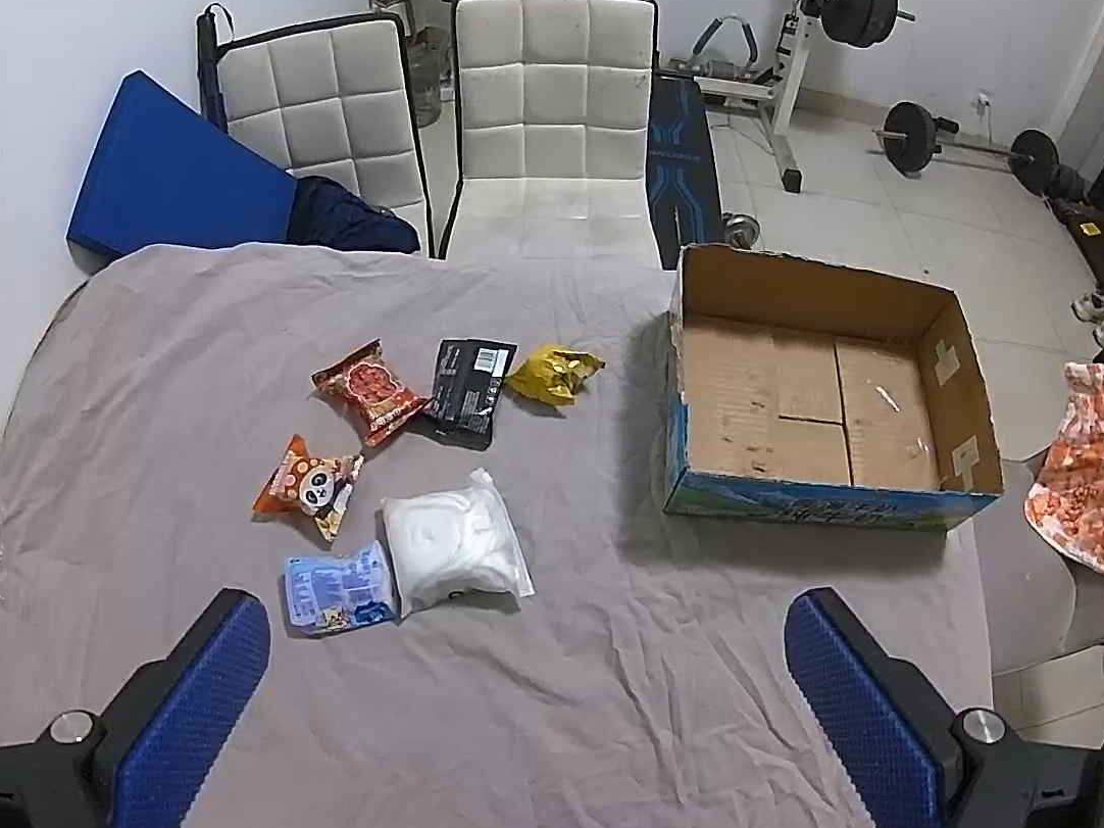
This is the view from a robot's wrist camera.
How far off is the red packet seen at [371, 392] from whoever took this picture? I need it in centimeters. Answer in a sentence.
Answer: The range from the camera to the red packet seen at [371, 392] is 63.5cm.
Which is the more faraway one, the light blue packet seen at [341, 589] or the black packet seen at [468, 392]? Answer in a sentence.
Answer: Comparing how far the light blue packet seen at [341, 589] and the black packet seen at [468, 392] are from the camera, the farther is the black packet.
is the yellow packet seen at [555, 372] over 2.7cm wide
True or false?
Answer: true
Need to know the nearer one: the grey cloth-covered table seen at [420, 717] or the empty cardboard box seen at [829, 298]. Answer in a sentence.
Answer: Checking the grey cloth-covered table seen at [420, 717] against the empty cardboard box seen at [829, 298], the one with less depth is the grey cloth-covered table.
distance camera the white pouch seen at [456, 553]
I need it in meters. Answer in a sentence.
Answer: The white pouch seen at [456, 553] lies at roughly 0.520m from the camera.
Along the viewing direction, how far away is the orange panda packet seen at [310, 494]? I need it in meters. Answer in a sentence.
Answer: The orange panda packet seen at [310, 494] is at a depth of 0.560m.
